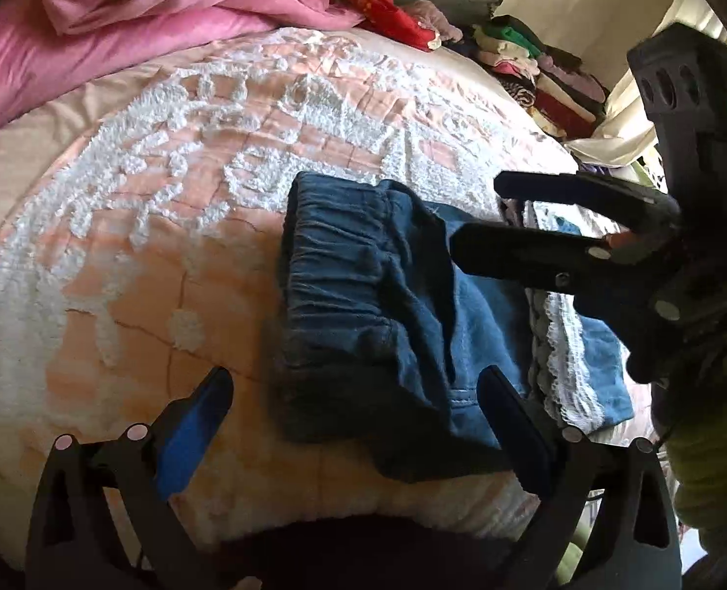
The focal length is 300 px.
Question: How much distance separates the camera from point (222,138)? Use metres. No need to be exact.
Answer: Looks like 0.19 m.

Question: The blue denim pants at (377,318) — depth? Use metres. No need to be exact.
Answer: I'd say 0.11 m.

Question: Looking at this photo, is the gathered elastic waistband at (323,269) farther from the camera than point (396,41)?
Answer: No

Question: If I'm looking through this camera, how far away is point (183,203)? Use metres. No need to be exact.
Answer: Its depth is about 0.14 m.

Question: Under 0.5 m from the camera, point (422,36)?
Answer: No

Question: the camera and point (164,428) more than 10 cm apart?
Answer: No

